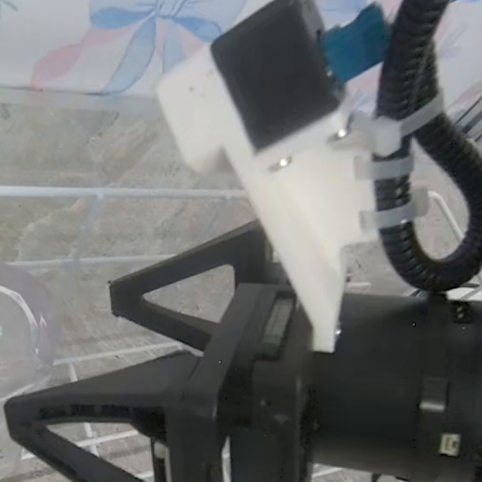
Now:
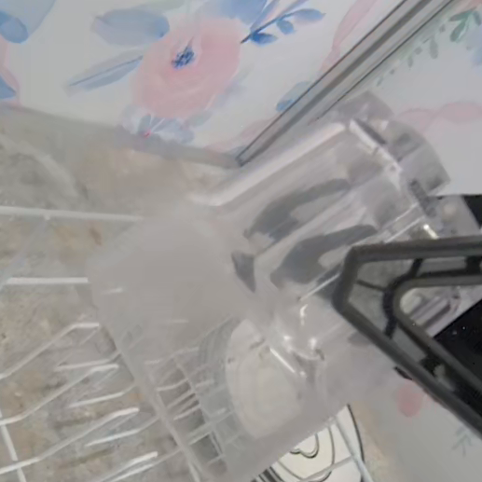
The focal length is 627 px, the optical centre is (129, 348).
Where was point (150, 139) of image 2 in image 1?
hidden
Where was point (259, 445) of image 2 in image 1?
moved
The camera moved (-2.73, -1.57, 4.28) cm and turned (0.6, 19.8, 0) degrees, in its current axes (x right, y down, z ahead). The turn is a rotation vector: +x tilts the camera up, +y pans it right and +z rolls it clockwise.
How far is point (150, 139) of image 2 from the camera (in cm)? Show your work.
Match in image 1: hidden, so can't triangulate
Depth: about 70.9 cm
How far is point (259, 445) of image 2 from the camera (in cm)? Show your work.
Match in image 1: it moved, so can't triangulate
Depth: about 16.7 cm
